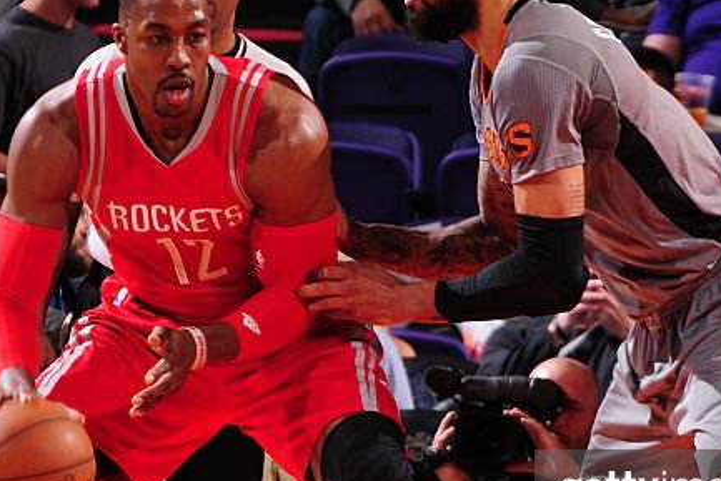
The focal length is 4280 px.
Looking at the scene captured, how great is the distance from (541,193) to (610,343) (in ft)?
13.8

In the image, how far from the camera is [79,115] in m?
8.37

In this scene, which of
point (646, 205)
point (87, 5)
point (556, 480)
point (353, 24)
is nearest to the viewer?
point (646, 205)

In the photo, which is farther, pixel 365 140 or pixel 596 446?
pixel 365 140

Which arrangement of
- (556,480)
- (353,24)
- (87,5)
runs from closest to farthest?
(556,480)
(87,5)
(353,24)

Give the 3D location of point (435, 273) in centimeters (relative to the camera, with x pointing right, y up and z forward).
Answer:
(15, -7, 866)

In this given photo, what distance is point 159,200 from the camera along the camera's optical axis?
8434 mm

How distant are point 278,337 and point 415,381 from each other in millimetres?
4529

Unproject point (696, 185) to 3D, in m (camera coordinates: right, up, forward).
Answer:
(0.64, 0.10, 8.09)

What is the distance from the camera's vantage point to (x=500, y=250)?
8.59m

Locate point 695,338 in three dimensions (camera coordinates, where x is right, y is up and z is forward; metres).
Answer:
(0.64, -0.19, 8.15)

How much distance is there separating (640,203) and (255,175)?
0.78m

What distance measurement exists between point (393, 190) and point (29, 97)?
1.50 m

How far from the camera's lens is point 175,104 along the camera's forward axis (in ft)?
27.0

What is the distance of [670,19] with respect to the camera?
16.7m

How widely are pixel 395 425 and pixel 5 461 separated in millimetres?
1012

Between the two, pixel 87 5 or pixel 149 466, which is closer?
pixel 149 466

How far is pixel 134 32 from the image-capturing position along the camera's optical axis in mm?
8237

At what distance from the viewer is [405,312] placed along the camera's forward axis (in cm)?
816

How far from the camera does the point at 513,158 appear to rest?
25.3 feet

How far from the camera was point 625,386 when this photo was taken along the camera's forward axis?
8.43 metres

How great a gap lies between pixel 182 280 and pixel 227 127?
1.45 feet

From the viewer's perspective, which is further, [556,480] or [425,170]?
[425,170]
